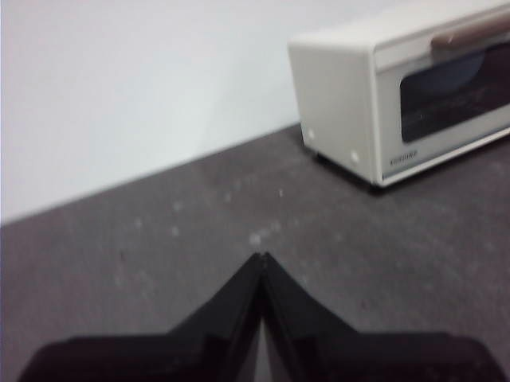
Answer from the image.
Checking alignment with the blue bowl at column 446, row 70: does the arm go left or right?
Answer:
Right
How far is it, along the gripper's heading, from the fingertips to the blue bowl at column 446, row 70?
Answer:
Around 0.330 m
